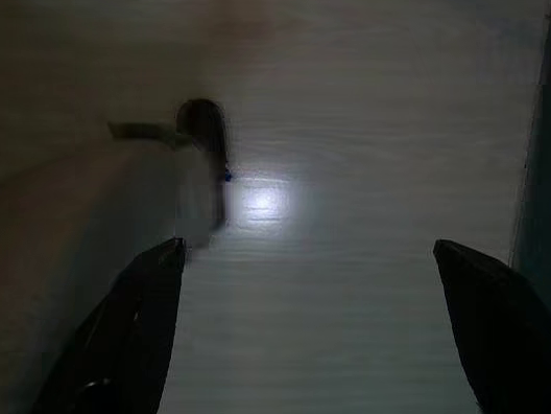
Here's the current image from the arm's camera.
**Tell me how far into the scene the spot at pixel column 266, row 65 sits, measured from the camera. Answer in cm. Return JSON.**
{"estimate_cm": 54.6}

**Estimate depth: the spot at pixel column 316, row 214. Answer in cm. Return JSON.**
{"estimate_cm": 59.8}

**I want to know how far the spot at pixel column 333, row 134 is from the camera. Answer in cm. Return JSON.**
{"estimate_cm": 56.9}

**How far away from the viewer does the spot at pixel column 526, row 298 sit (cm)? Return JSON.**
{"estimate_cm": 8.0}

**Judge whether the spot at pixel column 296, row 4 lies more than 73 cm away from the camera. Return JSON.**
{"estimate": false}

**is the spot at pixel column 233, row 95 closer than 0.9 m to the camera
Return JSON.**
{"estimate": true}

